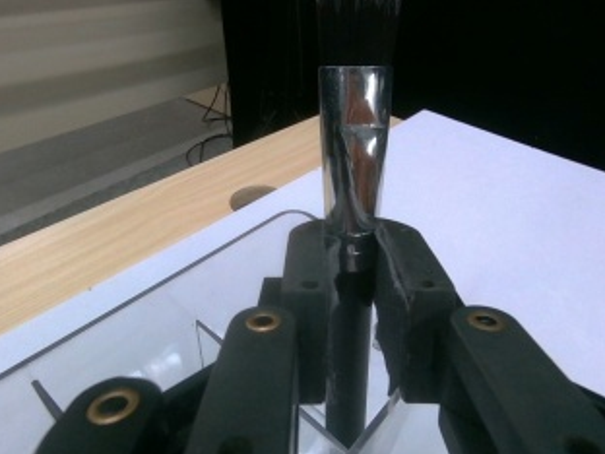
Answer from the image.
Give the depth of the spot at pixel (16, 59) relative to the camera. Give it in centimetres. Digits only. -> 113.7
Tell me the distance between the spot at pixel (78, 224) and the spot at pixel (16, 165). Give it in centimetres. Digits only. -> 159.5
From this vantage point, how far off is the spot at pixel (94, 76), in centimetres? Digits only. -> 132.3
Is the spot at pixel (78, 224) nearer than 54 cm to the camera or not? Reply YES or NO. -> YES
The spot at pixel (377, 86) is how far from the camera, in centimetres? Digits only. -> 8.2
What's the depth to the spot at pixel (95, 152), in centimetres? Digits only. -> 175.2
